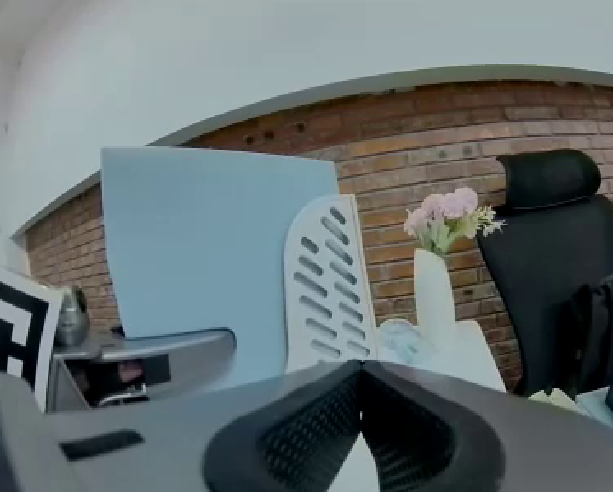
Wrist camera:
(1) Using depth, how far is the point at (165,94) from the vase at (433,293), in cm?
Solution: A string stretched from the point at (165,94) to the vase at (433,293) would measure 104.3 centimeters.
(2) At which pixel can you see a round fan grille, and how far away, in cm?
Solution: I'd need a view that shows the round fan grille, and this one doesn't.
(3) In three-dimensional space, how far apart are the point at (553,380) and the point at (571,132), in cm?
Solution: The distance of the point at (553,380) from the point at (571,132) is about 82.5 centimeters.
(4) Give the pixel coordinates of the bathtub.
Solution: This photo doesn't show any bathtub.
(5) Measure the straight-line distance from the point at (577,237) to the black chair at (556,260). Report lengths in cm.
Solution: In the real scene, the point at (577,237) and the black chair at (556,260) are separated by 10.6 centimeters, point to point.
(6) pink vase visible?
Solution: no
